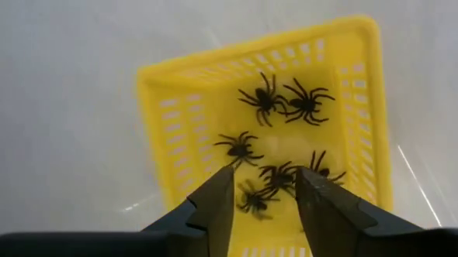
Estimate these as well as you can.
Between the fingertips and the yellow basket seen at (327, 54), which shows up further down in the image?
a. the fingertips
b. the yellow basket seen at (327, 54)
a
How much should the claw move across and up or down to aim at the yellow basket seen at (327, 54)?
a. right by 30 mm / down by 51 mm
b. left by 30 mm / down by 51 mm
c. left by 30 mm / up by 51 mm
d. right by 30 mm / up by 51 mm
d
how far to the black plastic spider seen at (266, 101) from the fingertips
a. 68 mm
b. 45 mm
a
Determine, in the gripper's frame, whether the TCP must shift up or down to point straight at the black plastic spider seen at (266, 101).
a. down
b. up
b
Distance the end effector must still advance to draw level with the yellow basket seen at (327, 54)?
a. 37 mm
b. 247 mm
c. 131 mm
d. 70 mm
a
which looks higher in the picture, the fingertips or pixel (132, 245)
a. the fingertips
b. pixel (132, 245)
a
